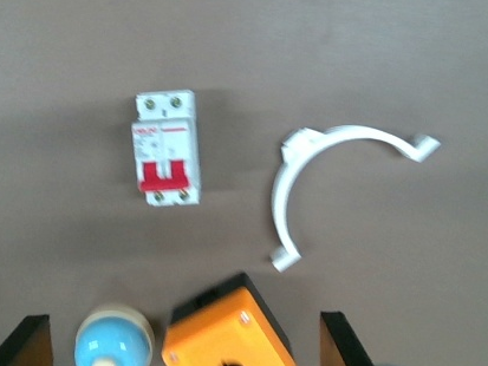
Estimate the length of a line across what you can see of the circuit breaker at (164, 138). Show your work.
True span ~ 7.9 cm
Opposite edges: (161, 92), (169, 205)
Span in pixels = sqrt((169 - 161)**2 + (205 - 92)**2) = 113 px
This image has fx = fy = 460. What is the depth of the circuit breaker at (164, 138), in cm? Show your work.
Distance from the camera = focal length * true span / span in pixels = 460 * 7.9 / 113 = 32.2 cm
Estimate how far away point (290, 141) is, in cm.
33.9
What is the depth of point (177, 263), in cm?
37.4
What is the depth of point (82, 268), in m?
0.377
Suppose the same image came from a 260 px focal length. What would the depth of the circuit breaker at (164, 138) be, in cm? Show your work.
Distance from the camera = focal length * true span / span in pixels = 260 * 7.9 / 113 = 18.2 cm
